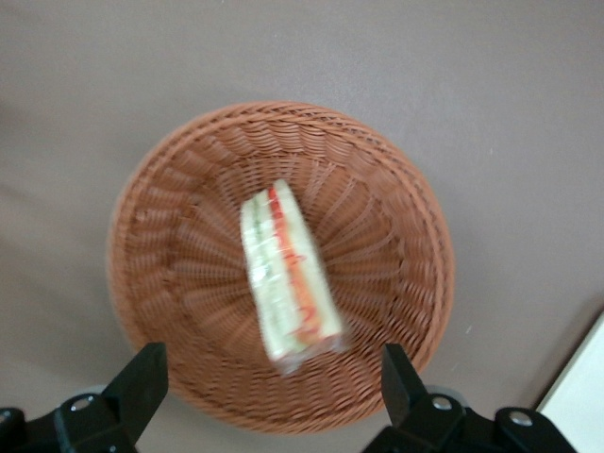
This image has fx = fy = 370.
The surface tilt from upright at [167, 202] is 36 degrees.
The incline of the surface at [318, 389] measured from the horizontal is 59 degrees.
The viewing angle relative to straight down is 13 degrees.
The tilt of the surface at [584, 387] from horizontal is 6 degrees.
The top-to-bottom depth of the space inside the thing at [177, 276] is 2 inches.
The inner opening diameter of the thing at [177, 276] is 11 inches.
